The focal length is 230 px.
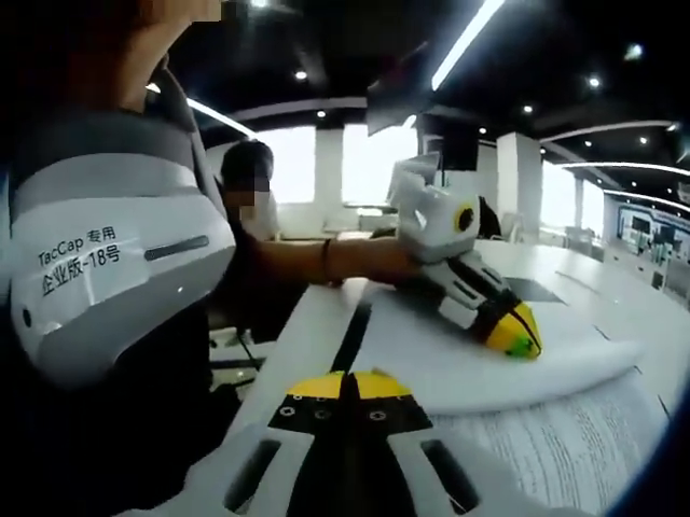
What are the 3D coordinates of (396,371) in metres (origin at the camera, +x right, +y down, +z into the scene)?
(0.033, 0.074, 0.146)

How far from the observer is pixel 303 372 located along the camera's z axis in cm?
15.0

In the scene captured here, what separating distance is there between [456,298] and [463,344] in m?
0.040

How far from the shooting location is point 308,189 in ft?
14.982

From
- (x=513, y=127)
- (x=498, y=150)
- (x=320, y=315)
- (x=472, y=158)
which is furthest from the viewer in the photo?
(x=498, y=150)

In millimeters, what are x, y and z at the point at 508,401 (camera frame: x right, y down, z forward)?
(104, 88, 102)

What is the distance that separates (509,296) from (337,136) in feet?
15.972

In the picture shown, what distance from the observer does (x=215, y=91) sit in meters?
2.460

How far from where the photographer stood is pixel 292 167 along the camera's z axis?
4.450 m

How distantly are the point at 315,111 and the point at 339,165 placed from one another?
4.134ft

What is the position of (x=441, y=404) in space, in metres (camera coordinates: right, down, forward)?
(0.057, 0.084, 0.112)

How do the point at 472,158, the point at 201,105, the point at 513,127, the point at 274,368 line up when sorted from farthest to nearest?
the point at 513,127 > the point at 201,105 > the point at 472,158 > the point at 274,368

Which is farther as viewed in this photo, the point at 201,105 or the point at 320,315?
the point at 201,105

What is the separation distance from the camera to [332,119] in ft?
13.131

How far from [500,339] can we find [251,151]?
3.058 ft

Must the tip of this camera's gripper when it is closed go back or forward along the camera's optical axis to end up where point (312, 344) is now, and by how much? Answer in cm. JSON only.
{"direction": "forward", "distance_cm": 5.7}

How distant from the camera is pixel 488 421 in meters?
0.092

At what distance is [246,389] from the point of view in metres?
0.129

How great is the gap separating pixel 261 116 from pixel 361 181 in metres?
2.519

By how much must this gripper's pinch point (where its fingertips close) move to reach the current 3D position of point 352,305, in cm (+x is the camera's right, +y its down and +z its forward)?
(-0.7, -1.0, 13.3)

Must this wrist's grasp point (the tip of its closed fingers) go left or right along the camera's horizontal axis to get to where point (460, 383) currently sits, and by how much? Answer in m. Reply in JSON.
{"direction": "right", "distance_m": 0.065}

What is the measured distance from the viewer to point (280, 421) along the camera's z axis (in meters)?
0.064

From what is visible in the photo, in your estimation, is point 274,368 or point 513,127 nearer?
point 274,368

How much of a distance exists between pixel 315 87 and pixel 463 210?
156.91 inches

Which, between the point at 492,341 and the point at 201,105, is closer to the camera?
the point at 492,341

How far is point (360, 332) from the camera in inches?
8.04

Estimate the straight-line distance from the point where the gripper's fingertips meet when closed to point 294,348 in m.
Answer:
0.076
